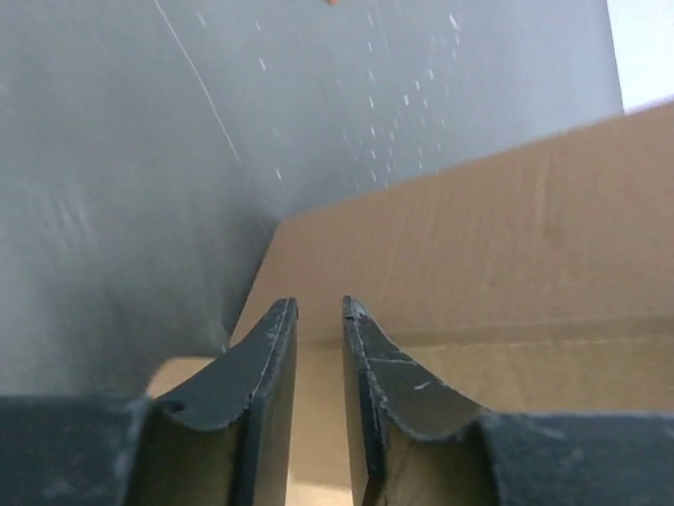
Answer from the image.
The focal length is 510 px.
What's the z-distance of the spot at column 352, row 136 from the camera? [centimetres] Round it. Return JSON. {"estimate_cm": 26}
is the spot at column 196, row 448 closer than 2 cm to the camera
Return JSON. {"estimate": false}
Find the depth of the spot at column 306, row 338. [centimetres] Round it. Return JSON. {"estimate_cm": 17}
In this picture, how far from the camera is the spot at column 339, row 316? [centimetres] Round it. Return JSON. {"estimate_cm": 17}
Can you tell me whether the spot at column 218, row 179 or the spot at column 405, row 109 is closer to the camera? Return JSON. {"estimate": "spot at column 218, row 179"}
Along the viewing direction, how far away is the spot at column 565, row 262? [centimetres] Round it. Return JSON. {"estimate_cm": 13}
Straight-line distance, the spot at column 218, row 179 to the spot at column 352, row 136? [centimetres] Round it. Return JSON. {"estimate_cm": 8}
